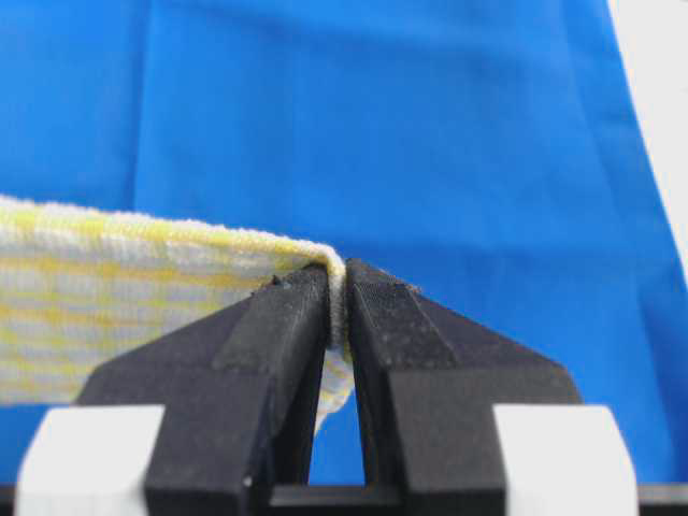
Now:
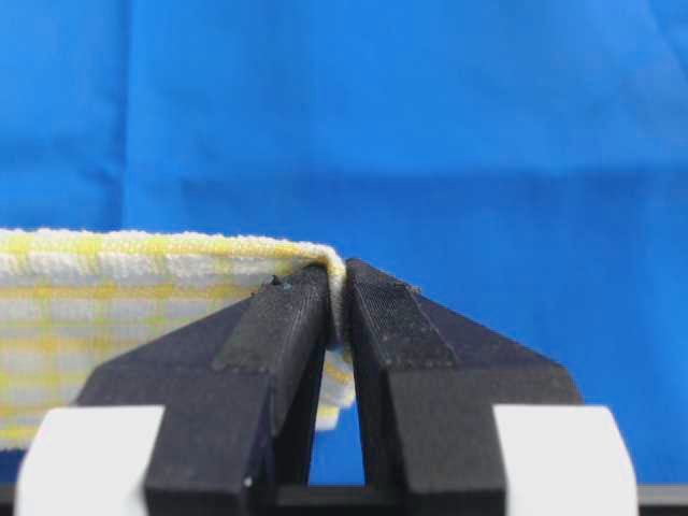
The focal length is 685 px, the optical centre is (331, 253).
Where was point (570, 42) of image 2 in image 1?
[511, 132]
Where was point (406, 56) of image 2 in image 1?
[373, 136]
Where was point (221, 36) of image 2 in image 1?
[218, 107]
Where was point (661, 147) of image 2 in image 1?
[577, 230]
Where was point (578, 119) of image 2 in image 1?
[511, 201]
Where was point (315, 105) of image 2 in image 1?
[293, 174]
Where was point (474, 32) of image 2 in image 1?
[431, 118]
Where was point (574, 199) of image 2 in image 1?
[501, 269]
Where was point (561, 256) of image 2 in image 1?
[486, 316]
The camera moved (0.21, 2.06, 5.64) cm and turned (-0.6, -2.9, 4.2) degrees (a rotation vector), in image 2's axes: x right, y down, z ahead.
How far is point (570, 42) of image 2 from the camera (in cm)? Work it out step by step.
Same point in image 1: (511, 132)
Lens distortion: small
Without the rotation = (511, 132) rotated by (0.6, 2.9, -4.2) degrees = (539, 108)
Disparity in y = 108 − 42 = 66 px
Pixels from centre = 108 − 253 = -145 px
Depth = (focal length × move down − pixels from centre × move ahead) / disparity = (685 × 2.06 − (-145) × 5.64) / 66 = (1411.1 − (-817.8)) / 66 = 2228.9 / 66 = 33.8 cm
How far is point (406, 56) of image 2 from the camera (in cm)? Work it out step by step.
Same point in image 1: (373, 136)
Lens distortion: small
Without the rotation = (373, 136) rotated by (0.6, 2.9, -4.2) degrees = (399, 124)
Disparity in y = 124 − 56 = 68 px
Pixels from centre = 124 − 253 = -129 px
Depth = (focal length × move down − pixels from centre × move ahead) / disparity = (685 × 2.06 − (-129) × 5.64) / 68 = (1411.1 − (-727.56)) / 68 = 2138.66 / 68 = 31.5 cm
